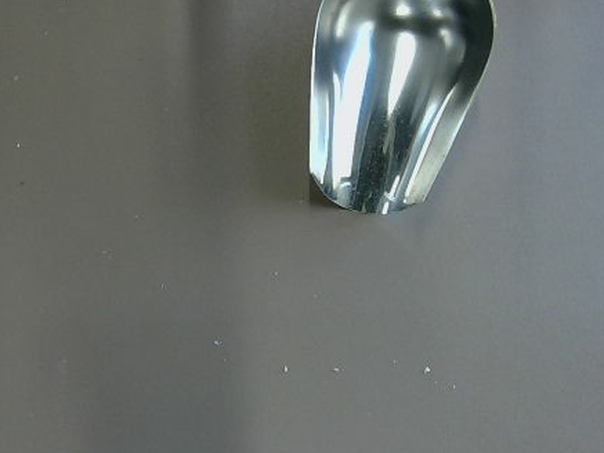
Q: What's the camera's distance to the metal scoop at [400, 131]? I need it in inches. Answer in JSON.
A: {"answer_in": 14.3}
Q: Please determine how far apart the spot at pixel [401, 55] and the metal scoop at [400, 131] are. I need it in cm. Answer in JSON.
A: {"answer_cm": 4.4}
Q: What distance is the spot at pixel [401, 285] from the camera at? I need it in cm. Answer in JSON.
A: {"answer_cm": 37.6}
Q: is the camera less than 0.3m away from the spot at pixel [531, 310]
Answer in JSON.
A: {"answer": false}
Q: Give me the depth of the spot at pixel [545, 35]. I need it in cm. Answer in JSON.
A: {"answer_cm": 38.9}
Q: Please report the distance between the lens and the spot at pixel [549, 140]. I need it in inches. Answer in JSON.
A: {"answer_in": 15.1}
